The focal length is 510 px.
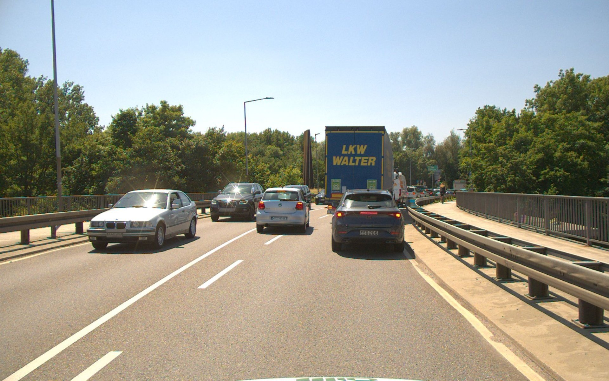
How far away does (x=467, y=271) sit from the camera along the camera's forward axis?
8626 millimetres

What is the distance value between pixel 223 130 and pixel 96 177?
1274 cm

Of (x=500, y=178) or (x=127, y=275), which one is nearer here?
(x=127, y=275)

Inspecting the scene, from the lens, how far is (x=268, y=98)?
43477 millimetres

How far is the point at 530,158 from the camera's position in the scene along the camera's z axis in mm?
53611

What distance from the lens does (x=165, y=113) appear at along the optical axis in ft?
153

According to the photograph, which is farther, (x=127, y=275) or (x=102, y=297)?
(x=127, y=275)

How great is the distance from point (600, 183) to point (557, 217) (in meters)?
52.6

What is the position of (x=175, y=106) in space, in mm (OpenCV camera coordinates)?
(-12407, -7115, 47423)

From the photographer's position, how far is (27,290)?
7.34 m

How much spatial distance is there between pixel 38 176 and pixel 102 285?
5116cm

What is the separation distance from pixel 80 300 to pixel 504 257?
18.7 ft

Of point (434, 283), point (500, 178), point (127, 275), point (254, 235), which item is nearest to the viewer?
point (434, 283)

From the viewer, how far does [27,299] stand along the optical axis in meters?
6.82

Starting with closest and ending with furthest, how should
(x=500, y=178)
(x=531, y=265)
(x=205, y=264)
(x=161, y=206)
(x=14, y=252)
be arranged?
(x=531, y=265) < (x=205, y=264) < (x=14, y=252) < (x=161, y=206) < (x=500, y=178)

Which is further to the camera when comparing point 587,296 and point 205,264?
point 205,264

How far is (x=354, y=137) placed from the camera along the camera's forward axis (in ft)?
72.5

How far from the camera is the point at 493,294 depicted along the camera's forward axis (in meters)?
6.84

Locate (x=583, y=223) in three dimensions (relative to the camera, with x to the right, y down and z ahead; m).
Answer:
(5.96, 0.75, 11.13)

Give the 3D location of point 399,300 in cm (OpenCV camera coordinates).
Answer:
(121, 145, 688)

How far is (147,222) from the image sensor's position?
12.3m

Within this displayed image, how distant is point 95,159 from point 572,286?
1861 inches

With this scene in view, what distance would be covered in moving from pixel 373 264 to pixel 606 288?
6.08 meters
